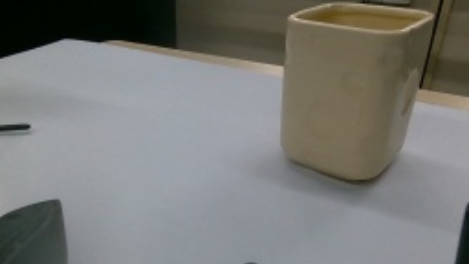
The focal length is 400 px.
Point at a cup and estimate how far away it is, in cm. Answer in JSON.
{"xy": [356, 44], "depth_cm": 23.9}
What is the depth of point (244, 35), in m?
1.646
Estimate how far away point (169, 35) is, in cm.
143.8
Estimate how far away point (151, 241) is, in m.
0.248
